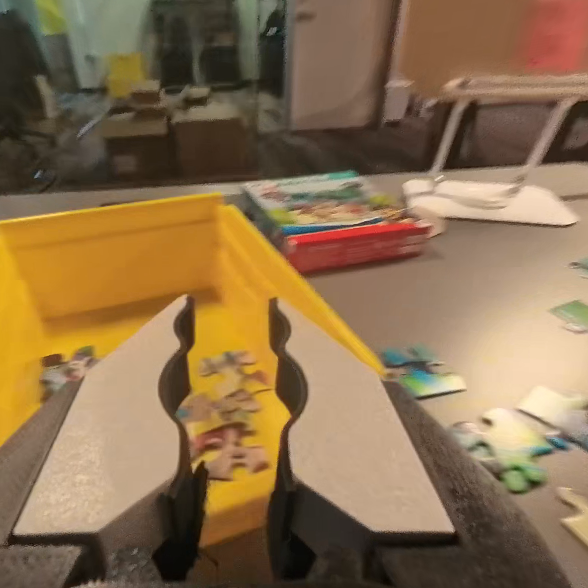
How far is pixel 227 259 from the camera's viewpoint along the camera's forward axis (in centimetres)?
40.0

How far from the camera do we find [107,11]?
176.13 inches

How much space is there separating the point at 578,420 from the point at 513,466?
0.262 feet

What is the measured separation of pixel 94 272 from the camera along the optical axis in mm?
378

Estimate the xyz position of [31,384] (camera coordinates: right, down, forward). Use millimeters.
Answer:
(-205, 71, 278)

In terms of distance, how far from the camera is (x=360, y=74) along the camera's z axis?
4151mm

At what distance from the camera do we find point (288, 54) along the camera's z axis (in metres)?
3.886

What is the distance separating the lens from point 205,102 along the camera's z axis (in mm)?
3568

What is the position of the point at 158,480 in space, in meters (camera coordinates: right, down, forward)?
(-0.024, 0.033, 0.065)

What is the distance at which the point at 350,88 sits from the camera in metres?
4.184

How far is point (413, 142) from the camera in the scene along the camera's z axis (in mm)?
3915

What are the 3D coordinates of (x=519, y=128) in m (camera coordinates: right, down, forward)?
(2.024, -1.476, 4.308)

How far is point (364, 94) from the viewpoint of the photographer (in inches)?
167.78

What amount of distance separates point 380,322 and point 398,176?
0.485 m
